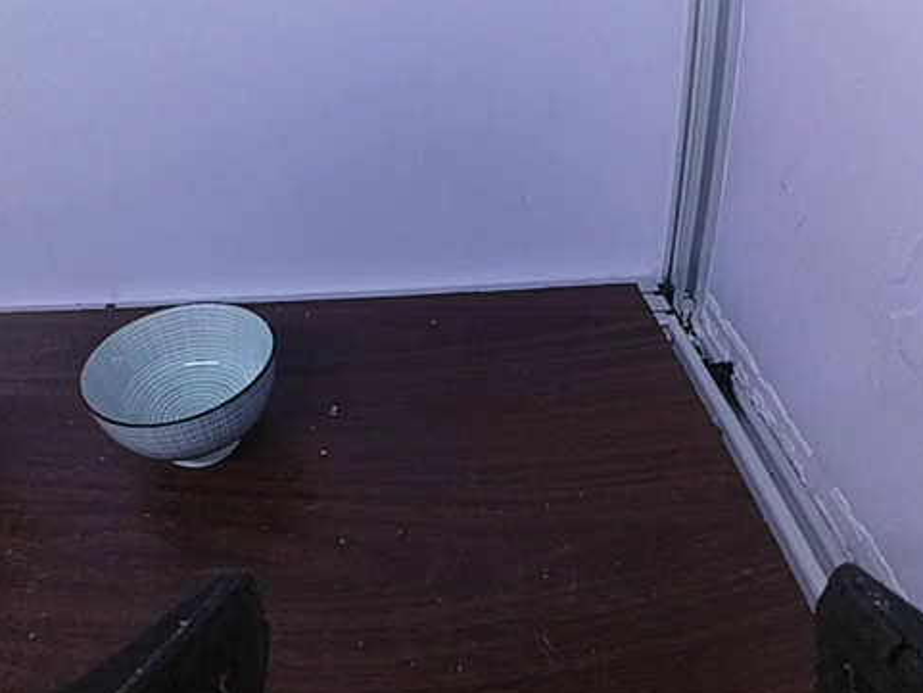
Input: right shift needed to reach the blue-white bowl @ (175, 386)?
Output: no
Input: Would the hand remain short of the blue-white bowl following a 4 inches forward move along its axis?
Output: yes
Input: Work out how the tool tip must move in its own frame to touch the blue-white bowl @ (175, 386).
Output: 8.1 inches to the left, then 4.3 inches down, then 8.5 inches forward
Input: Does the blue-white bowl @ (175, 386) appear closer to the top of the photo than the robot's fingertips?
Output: yes
